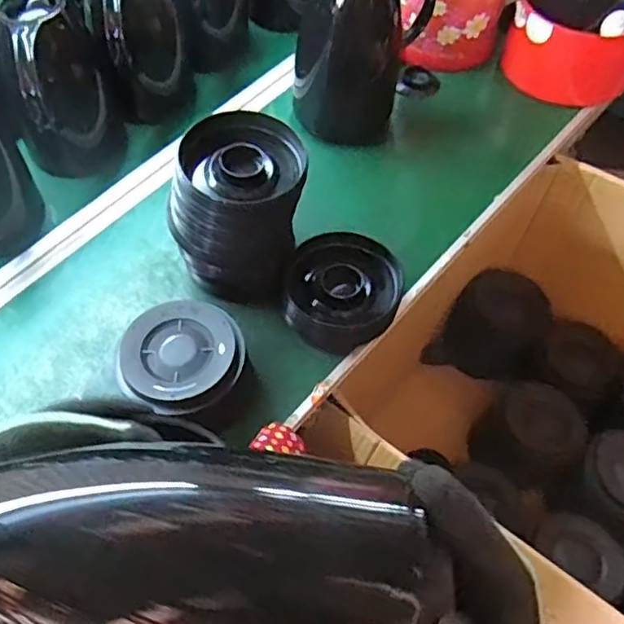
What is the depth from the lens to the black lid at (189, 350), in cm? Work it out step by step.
Edge pixels: (115, 357), (246, 357)
Actual size across the line of sight ≈ 12.3 cm
Apparent size = 246 - 115 = 131 px
Focal length ≈ 620 px
Depth = focal length × actual size / apparent size = 620 × 12.3 / 131 = 58.2 cm
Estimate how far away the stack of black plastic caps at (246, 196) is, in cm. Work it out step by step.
Edge pixels: (237, 110), (237, 303)
Actual size across the line of sight ≈ 20.1 cm
Apparent size = 303 - 110 = 193 px
Depth = focal length × actual size / apparent size = 620 × 20.1 / 193 = 64.6 cm
